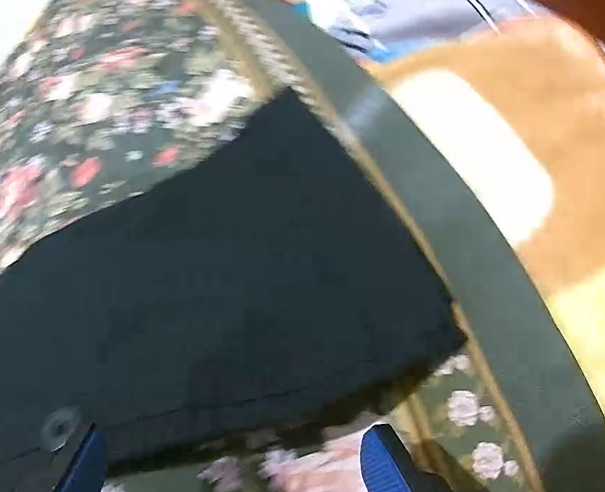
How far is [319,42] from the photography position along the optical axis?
0.823 ft

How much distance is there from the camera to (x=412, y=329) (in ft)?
0.44

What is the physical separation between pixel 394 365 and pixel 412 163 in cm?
7.8

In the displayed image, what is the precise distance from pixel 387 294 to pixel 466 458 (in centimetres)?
5.8

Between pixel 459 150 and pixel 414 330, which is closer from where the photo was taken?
pixel 414 330

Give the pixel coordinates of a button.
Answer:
(60, 425)

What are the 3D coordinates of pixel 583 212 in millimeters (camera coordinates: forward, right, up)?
(117, 88, 14)

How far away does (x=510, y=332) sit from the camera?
116mm

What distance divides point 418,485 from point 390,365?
5.1 cm

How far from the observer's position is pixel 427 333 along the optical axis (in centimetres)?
13.1

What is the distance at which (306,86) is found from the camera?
231mm

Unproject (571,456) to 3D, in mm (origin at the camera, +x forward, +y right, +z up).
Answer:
(93, 76, -52)

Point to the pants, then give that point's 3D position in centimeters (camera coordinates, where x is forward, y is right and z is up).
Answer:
[209, 294], at (16.3, -3.5, -1.8)

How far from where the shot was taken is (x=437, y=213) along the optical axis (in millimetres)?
149

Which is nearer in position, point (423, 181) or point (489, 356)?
point (489, 356)

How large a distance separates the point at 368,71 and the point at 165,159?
157 millimetres

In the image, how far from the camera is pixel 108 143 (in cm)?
33.7

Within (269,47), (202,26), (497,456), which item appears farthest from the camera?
(202,26)

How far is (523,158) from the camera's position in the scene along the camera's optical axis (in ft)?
0.46
